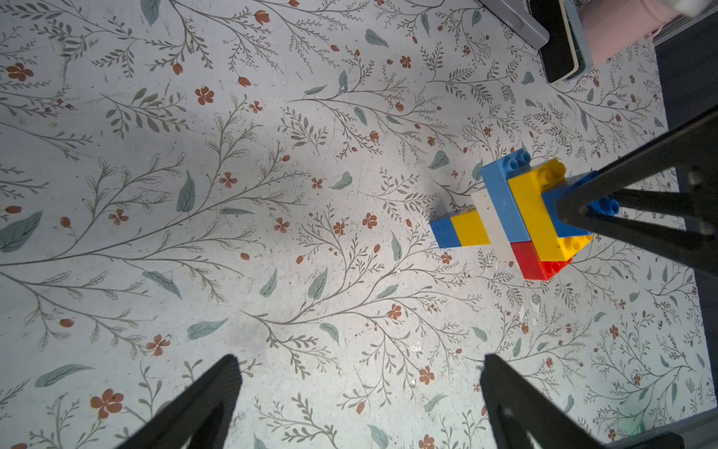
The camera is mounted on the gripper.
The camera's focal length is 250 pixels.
- lens-to-spot at pixel (288, 95) distance (m): 0.265
- more distant of the spot at pixel (541, 389) / the spot at pixel (233, 434): spot at pixel (541, 389)
- farther target (the spot at pixel (155, 145), the spot at pixel (637, 305)): spot at pixel (637, 305)
- the spot at pixel (256, 168) depth (m): 0.245
- measured distance the spot at pixel (288, 95) to the spot at pixel (365, 194) (m): 0.127
- the spot at pixel (365, 194) range from camera (m): 0.279
- distance the spot at pixel (256, 168) to the spot at pixel (541, 389) (m): 0.423
